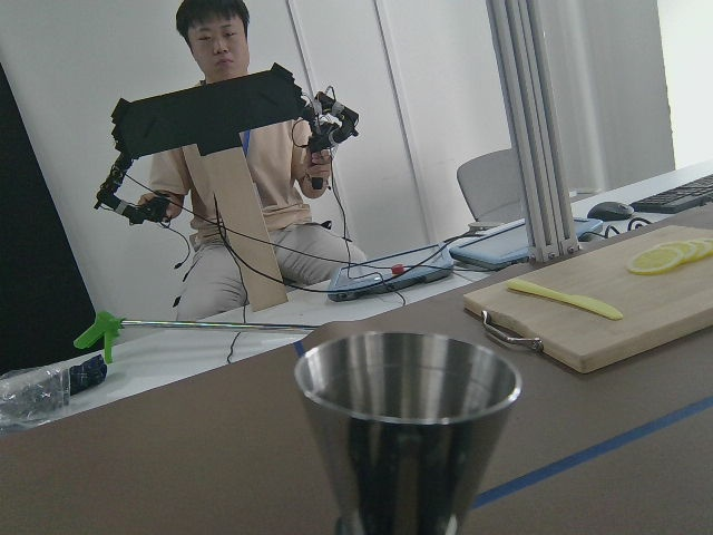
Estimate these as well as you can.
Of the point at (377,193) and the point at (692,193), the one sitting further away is the point at (377,193).
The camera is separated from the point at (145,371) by 3.5ft.
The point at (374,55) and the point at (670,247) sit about 7.4ft from each other.
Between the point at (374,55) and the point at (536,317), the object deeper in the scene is the point at (374,55).
